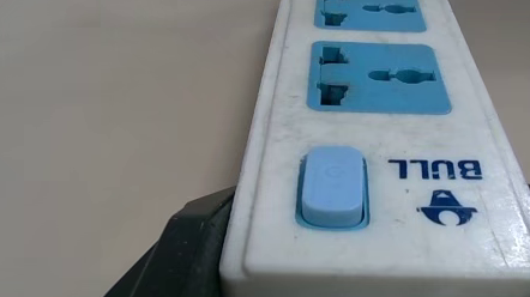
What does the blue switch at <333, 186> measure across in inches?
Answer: 0.5
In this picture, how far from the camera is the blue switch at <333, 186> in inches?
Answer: 3.3
